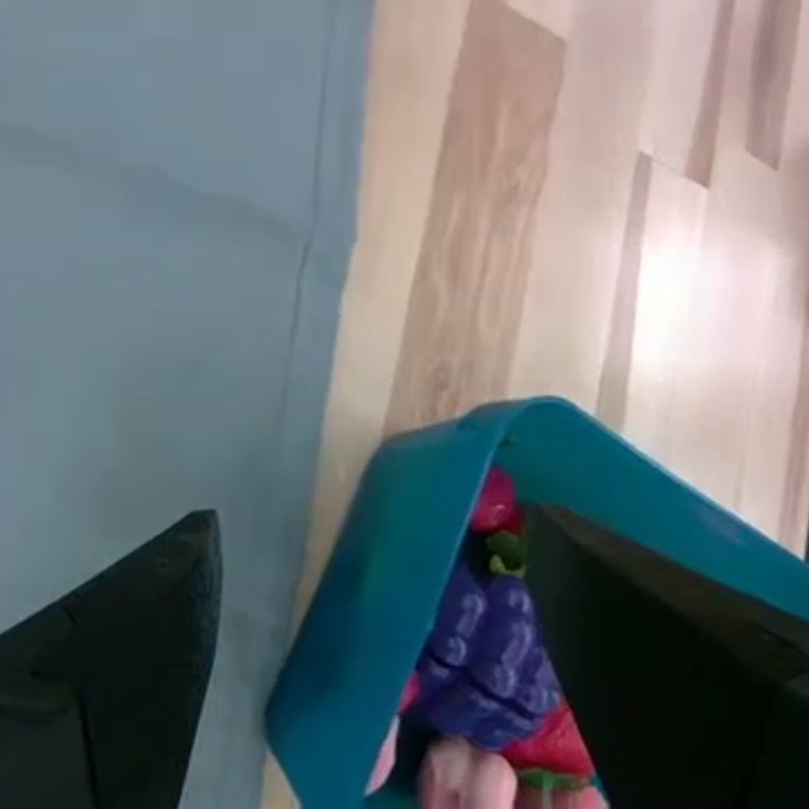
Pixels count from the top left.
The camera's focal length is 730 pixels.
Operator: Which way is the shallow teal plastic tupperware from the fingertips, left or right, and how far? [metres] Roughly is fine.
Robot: 0.07 meters to the right
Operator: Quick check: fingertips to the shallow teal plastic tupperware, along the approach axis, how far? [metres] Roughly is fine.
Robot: about 0.10 meters
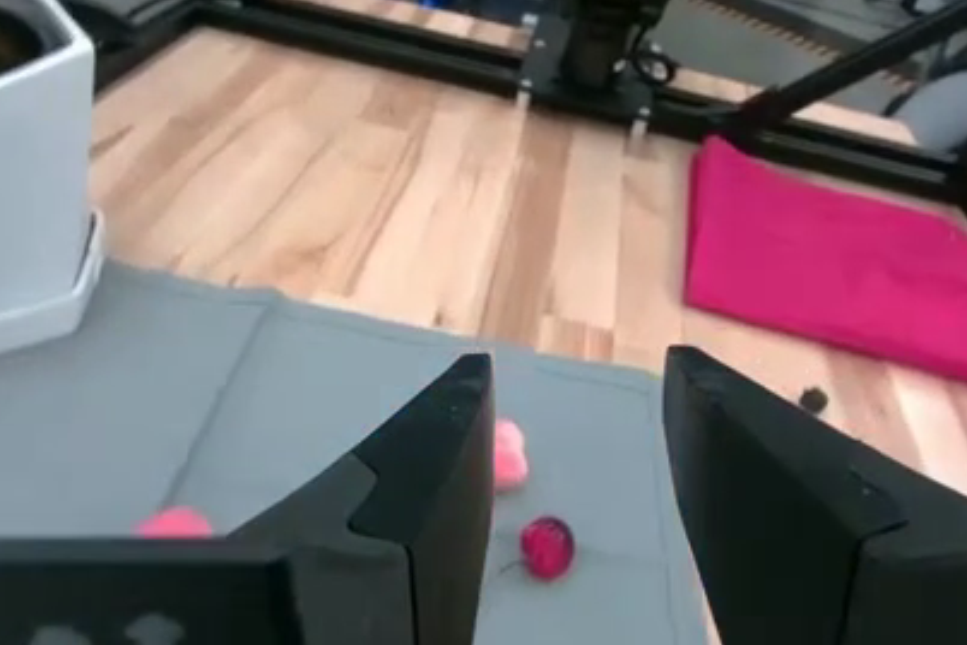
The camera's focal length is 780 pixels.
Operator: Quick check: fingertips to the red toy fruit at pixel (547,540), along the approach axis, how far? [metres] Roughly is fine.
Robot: about 0.17 meters
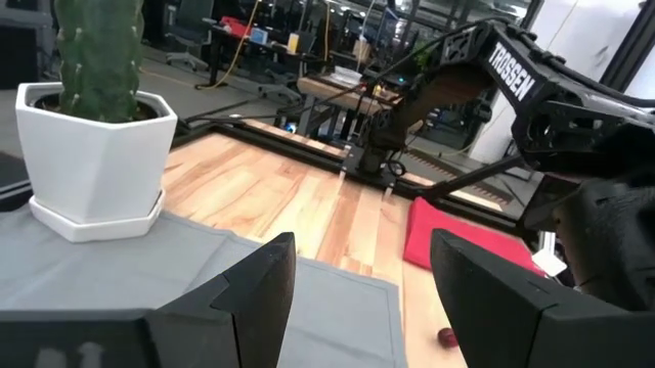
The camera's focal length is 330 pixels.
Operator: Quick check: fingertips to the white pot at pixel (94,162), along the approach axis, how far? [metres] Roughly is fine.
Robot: about 0.20 meters
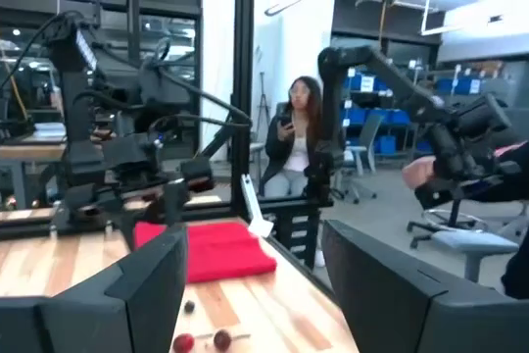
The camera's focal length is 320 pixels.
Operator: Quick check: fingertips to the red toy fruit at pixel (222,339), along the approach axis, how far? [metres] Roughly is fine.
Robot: about 0.18 meters
